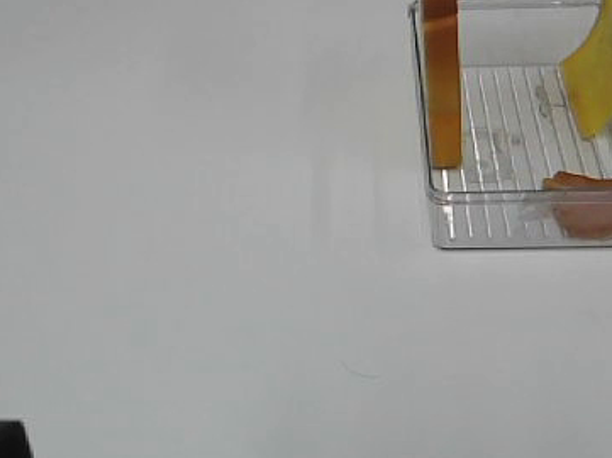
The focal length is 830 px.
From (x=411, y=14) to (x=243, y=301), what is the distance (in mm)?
248

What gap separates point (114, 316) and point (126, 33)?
0.856 feet

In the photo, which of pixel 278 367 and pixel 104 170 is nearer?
pixel 278 367

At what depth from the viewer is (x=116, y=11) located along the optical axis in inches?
25.52

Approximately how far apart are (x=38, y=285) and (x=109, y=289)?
0.125 ft

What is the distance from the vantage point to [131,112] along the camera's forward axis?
56.6 cm

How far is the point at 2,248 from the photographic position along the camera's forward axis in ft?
1.600

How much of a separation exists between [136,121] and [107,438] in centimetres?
23.3

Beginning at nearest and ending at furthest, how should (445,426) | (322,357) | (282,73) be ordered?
(445,426), (322,357), (282,73)

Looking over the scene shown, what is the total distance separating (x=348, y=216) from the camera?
1.618ft

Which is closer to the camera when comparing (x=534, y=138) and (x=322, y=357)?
(x=322, y=357)

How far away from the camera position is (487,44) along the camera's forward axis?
0.583 metres

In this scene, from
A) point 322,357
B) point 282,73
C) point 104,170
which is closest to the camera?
point 322,357

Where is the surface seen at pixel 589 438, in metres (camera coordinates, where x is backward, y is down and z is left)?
(-0.386, 0.099, -0.134)

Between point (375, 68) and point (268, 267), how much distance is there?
19.4 cm

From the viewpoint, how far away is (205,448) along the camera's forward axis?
15.51 inches

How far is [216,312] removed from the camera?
1.472 feet

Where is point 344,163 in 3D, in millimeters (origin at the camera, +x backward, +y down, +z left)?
(-525, -41, -25)

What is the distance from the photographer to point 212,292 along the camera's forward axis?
0.459m

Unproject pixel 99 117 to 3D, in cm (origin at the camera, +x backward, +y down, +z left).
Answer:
(-56.3, -7.2, 13.4)

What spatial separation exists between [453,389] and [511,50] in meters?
0.281

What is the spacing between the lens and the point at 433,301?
0.447m
